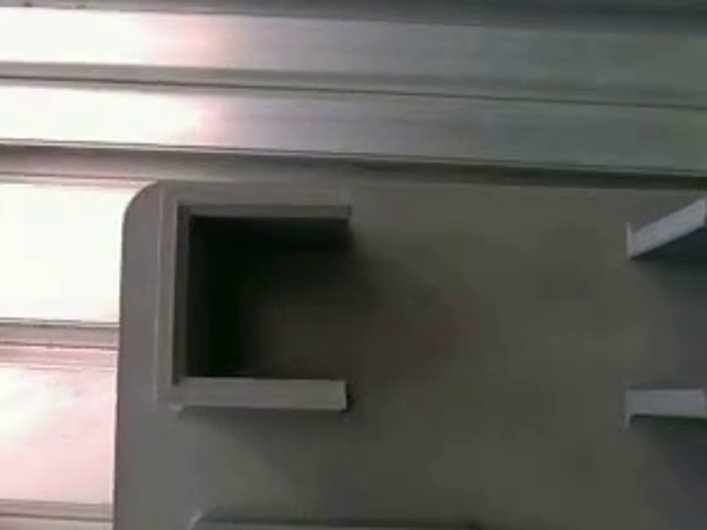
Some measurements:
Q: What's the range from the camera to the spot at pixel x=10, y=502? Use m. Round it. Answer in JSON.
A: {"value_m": 0.20}
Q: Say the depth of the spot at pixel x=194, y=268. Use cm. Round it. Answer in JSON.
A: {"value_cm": 17}
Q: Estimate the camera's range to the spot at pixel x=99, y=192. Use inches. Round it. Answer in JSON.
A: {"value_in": 8}
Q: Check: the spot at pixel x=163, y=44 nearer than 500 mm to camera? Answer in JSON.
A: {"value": true}
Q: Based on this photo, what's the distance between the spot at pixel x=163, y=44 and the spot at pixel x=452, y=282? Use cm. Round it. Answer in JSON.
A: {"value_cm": 8}
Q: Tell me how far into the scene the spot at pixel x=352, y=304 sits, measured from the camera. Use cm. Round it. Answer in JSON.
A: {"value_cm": 20}
